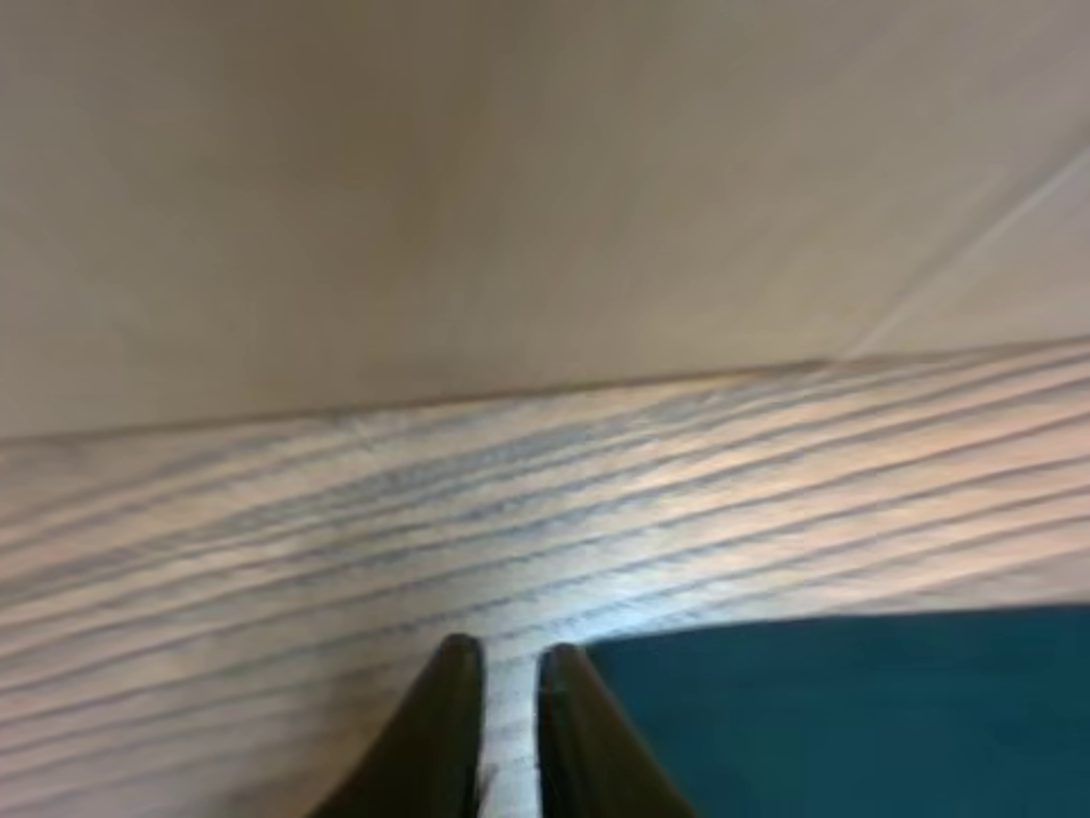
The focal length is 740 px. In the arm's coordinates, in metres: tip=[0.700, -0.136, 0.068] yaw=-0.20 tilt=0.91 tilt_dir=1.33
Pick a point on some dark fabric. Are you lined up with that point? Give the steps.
Dark fabric: at (1041, 712)
Where the gripper would land, going straight down: (492, 709)
Gap right in the picture ≈ 0.118 m
Gap up in the picture ≈ 0.001 m
Picture right, in the arm's axes = (cos(yaw), sin(yaw)) = (cos(-0.20), sin(-0.20)) = (0.980, -0.199)
Picture up, in the arm's axes = (-sin(yaw), cos(yaw)) = (0.199, 0.980)
Move = gap right × picture right + gap up × picture up = 0.118 × (0.980, -0.199) + 0.001 × (0.199, 0.980) = (0.116, -0.023) m
Goal = tip + move = (0.700, -0.136) + (0.116, -0.023) = (0.816, -0.159) m
Length of the move = √(0.116² + (-0.023)²) = 0.118 m
Lined up (within 0.02 m)? 0.118 ≥ 0.02, so no
